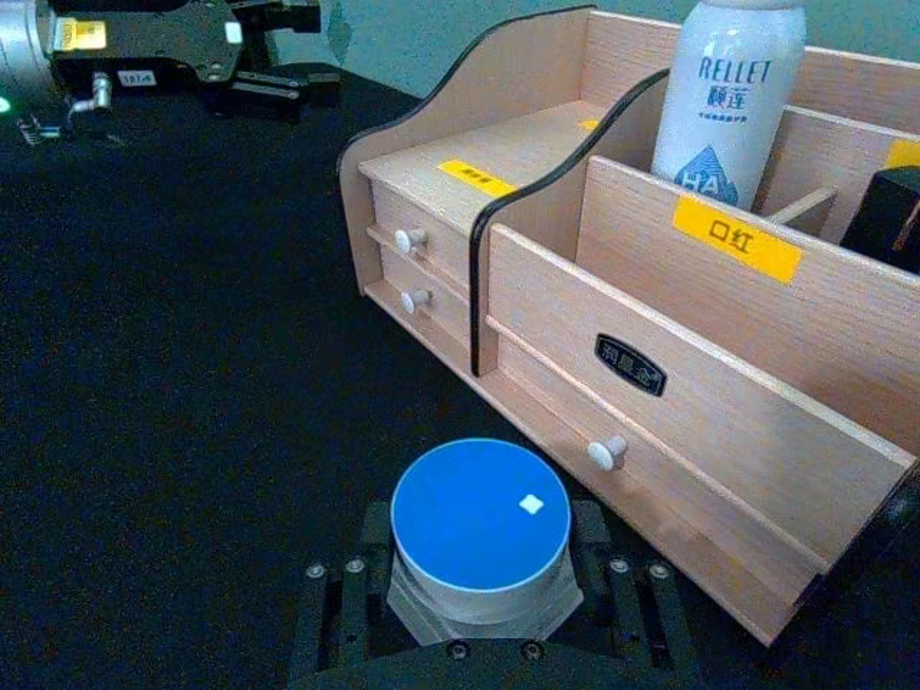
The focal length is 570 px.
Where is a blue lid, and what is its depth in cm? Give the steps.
Pixel: (477, 525)
Opposite edges: (391, 515), (569, 515)
Size in the image = 569 − 391 = 178 px
Real size ≈ 4.7 cm
Distance from the camera = focal length × real size ÷ size in the image = 570 × 4.7 ÷ 178 = 15.1 cm
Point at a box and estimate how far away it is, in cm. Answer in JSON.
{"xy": [748, 416], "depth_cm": 16.6}
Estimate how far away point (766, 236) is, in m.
0.198
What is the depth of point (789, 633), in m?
0.172
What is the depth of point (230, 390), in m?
0.292
